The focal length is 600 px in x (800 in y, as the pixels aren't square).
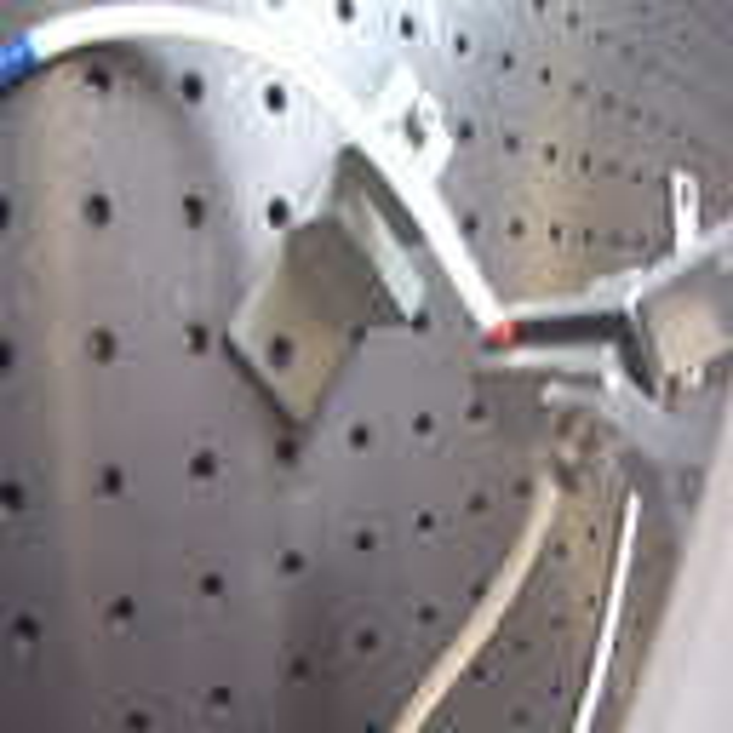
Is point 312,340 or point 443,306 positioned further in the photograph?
point 443,306

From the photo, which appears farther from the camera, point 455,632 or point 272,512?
point 455,632

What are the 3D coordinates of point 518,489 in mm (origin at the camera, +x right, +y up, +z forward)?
(57, -35, 231)

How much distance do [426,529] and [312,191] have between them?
93mm

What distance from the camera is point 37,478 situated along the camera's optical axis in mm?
124

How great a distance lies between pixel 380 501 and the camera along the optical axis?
0.601 feet

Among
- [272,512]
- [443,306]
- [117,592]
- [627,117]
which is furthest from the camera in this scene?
[627,117]

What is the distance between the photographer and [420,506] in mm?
193

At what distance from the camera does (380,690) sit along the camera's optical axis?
18.5 centimetres

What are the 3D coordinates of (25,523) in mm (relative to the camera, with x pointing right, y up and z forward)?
(-80, -27, 123)

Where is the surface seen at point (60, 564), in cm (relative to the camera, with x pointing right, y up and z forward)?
(-7.4, -3.5, 12.7)

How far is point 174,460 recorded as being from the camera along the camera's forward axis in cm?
14.5

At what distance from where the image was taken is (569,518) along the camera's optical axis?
243 mm

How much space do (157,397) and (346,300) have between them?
0.054m

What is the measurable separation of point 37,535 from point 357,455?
0.092 m

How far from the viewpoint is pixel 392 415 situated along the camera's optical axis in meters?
0.186

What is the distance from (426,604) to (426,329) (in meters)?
0.069

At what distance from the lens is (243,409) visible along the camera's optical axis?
0.156 metres

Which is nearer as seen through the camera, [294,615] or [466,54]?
[294,615]

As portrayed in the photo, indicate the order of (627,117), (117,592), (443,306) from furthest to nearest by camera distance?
(627,117) > (443,306) > (117,592)

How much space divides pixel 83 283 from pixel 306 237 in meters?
0.057

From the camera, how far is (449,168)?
0.650 ft
